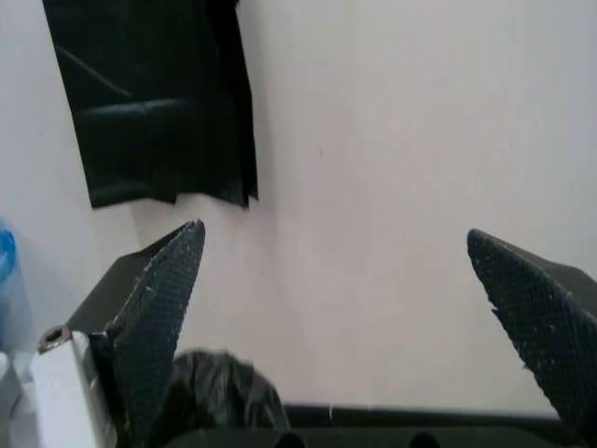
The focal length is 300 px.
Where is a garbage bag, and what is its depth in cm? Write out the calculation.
Location: (154, 69)
Edges: (69, 104), (251, 101)
Size in pixels = sqrt((251 - 69)^2 + (104 - 101)^2) = 182 px
Real size: about 27.0 cm
Distance from the camera = focal length * real size / size in pixels = 300 * 27.0 / 182 = 44.5 cm
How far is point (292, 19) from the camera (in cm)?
43.6
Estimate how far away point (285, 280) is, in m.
0.558
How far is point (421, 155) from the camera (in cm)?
46.5
